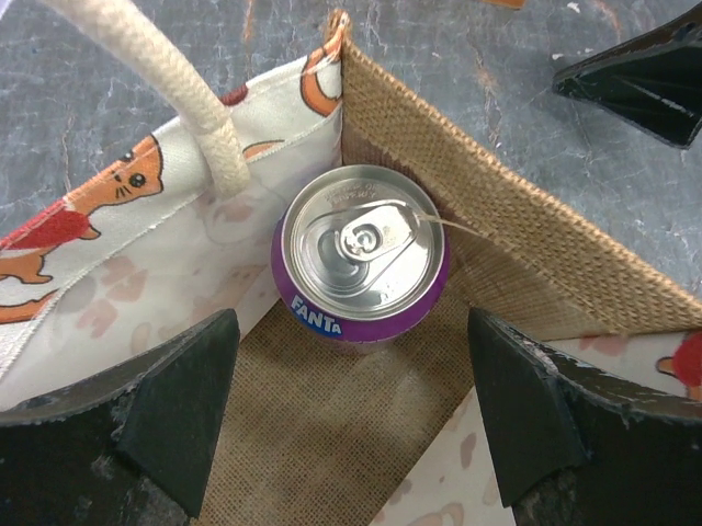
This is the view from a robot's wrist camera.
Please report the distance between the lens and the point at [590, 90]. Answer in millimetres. Approximately 237 mm.
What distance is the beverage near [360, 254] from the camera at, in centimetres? Approximately 14.1 cm.
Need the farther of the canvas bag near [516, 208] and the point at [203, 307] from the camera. The point at [203, 307].
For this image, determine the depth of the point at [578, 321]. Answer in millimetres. Approximately 139 mm.
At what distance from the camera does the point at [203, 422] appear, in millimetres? Approximately 115 mm.
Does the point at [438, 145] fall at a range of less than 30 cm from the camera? Yes.
